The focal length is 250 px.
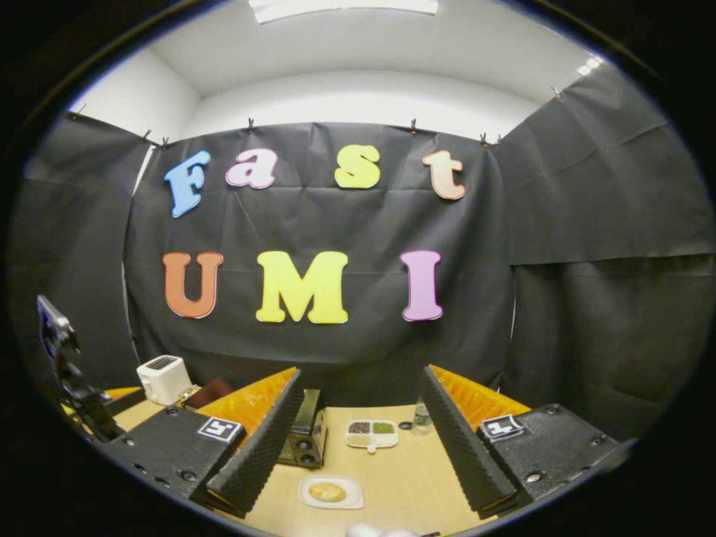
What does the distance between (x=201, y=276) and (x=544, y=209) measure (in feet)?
4.561

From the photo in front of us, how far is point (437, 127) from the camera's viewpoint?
3.162 feet

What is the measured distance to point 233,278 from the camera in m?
0.839

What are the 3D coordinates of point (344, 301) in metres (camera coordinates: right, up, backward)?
(-0.049, -0.141, -0.884)

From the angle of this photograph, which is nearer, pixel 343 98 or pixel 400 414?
pixel 400 414

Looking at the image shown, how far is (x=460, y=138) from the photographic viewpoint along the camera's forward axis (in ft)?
3.138

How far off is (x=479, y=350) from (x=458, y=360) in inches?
4.35

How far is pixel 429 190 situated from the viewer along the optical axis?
36.58 inches

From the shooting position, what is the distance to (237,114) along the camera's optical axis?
0.870 metres

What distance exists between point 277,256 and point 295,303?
0.720 feet

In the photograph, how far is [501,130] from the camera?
979 millimetres

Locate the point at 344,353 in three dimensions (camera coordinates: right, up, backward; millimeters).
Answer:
(-50, -362, -845)

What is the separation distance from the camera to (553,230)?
649 mm

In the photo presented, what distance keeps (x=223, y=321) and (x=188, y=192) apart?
0.645 m

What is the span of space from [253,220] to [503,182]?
1143 mm

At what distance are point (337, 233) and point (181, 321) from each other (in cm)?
79.3

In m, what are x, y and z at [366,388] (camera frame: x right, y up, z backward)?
(0.032, -0.535, -0.829)

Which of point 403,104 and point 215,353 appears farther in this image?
point 403,104

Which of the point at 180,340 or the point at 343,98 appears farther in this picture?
the point at 343,98

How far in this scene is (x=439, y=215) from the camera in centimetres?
93.1

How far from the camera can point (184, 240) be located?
31.06 inches
